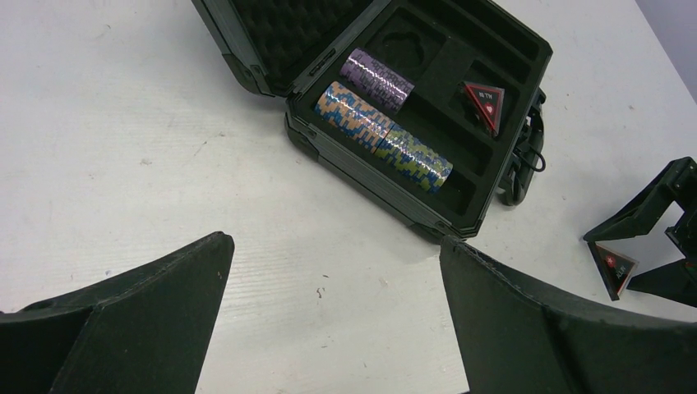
How far should you strafe to line up with the lid?
(A) 54 millimeters right
(B) 54 millimeters left
B
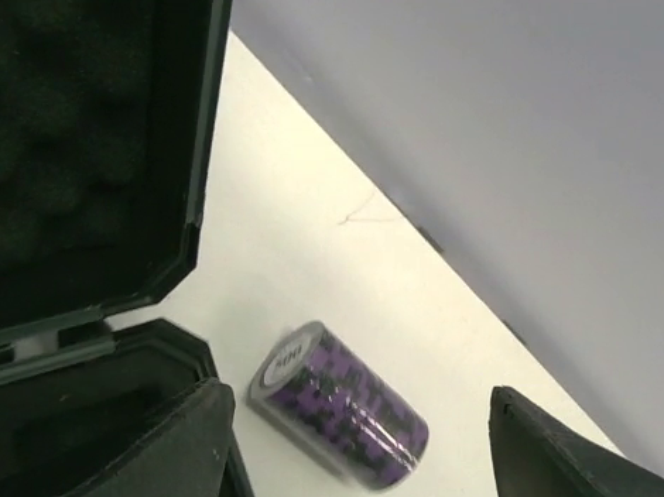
How far should you strafe to line up with the lid located at (x=0, y=103)?
(A) 76 millimeters left
(B) 76 millimeters right
A
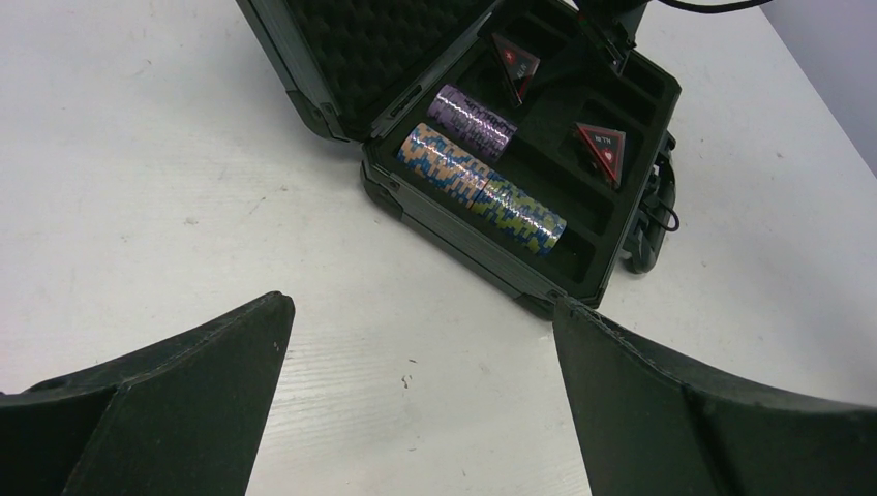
How far should you strafe to line up with the lid located at (x=375, y=40)?
(A) 42 millimeters right
(B) 42 millimeters left
B
